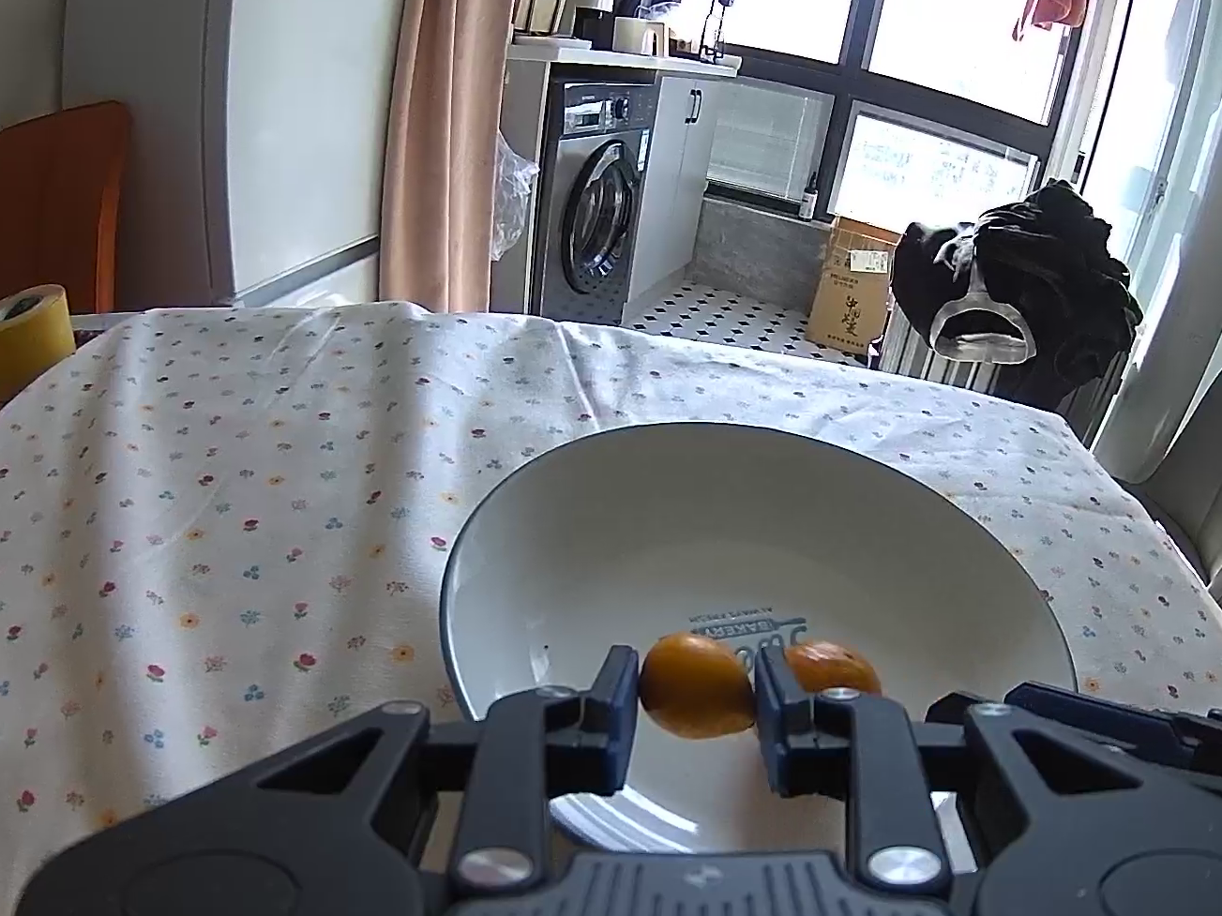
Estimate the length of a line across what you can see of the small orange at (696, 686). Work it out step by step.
Physical size ≈ 2.1 cm
Edge pixels: (696, 635), (696, 738)
Size in the image = 738 − 635 = 103 px
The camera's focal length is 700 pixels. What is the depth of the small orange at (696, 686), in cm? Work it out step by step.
Depth = focal length × physical size / size in the image = 700 × 2.1 / 103 = 14.3 cm
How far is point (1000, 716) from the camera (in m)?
0.088
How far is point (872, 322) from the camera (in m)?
2.295
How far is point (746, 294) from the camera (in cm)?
270.9
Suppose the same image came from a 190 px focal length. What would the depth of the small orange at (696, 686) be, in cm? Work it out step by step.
Depth = focal length × physical size / size in the image = 190 × 2.1 / 103 = 3.9 cm
